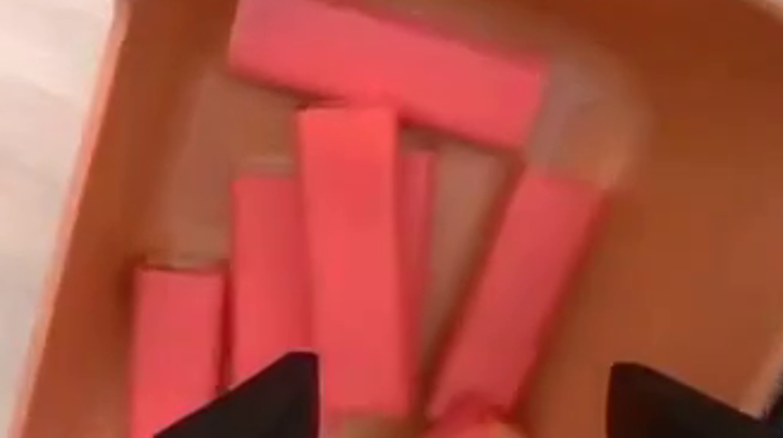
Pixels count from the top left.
The orange tray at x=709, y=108 — depth? A rough figure will do.
=> I'd say 171mm.
how far forward along the gripper's pointing direction is the red block at x=312, y=46 relative to the finger tips
A rough figure will do.
=> Looks like 99mm.
Would the tool's pointing direction hit within 30mm of the red block at x=312, y=46? Reply YES or NO.
=> NO
In the wrist-mounted camera's picture, how far above or below the tool's aim does the orange tray appear? A rough figure will do.
=> Looks like 24mm up.
Relative to my fingertips, how far to the side is the orange tray? A rough figure will do.
=> 61mm to the right, approximately.
